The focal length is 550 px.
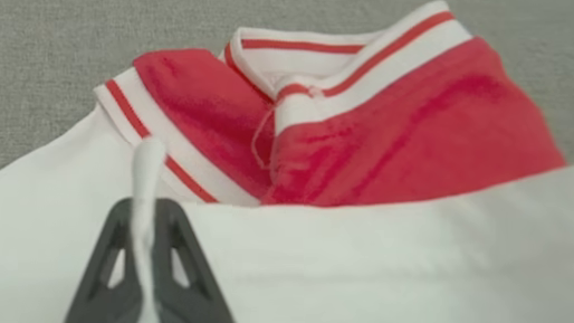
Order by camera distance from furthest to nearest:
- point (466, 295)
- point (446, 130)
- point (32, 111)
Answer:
point (32, 111), point (446, 130), point (466, 295)

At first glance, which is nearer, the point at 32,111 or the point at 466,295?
the point at 466,295

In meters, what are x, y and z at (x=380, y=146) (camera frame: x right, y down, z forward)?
(0.023, -0.004, 0.142)

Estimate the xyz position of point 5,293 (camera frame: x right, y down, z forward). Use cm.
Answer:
(-7.1, 3.4, 12.8)

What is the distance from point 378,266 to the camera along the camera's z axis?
0.430 feet

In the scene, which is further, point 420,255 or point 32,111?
point 32,111

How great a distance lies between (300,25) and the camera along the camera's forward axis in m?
0.260

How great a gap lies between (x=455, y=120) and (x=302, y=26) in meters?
0.122

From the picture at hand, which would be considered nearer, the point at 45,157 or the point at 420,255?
the point at 420,255

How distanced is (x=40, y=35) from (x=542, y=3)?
0.887 feet

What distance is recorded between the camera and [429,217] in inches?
5.35

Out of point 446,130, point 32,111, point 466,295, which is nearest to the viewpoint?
point 466,295

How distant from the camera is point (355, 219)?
0.443 ft

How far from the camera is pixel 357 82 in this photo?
0.156m

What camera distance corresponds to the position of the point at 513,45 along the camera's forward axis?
289 millimetres

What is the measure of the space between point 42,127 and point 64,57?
42 mm

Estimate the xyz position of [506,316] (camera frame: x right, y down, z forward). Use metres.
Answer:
(0.047, 0.034, 0.129)

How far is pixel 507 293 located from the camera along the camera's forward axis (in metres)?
0.129

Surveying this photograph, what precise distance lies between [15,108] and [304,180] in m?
0.112

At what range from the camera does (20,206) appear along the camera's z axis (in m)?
0.147

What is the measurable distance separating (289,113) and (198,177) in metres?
0.042

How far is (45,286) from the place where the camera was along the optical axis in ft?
0.432
